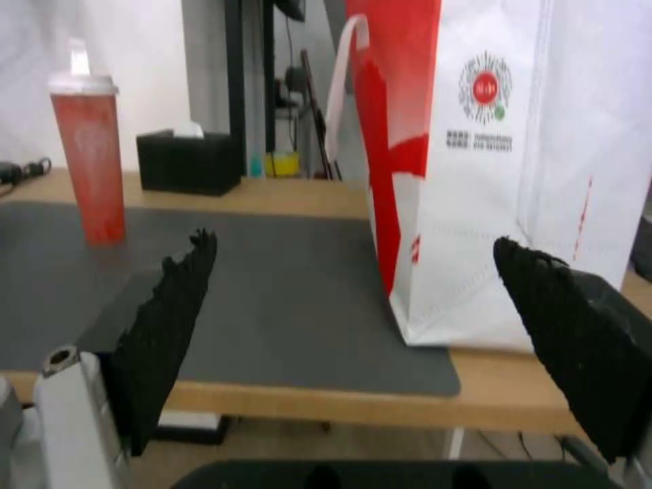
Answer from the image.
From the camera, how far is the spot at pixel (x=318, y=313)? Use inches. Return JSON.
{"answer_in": 16.1}
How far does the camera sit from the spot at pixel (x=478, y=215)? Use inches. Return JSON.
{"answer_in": 12.5}
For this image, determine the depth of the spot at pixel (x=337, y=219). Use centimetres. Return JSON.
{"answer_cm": 69.2}
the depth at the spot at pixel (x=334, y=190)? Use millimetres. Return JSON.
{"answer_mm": 875}
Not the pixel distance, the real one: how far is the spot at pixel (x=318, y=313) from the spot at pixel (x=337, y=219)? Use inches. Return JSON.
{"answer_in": 12.0}
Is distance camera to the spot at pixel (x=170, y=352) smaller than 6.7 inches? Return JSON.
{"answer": true}
